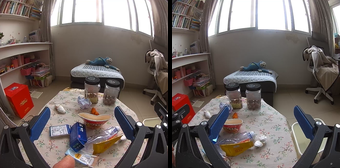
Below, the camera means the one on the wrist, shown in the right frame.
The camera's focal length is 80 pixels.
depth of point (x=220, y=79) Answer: Estimated at 57.7 in.
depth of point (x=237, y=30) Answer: Estimated at 44.7 in.
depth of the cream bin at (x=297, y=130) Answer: Estimated at 14.3 in.
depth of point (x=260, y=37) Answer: Estimated at 45.5 in.
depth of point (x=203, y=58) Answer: Estimated at 43.7 in.
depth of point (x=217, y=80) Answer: Estimated at 58.2 in.
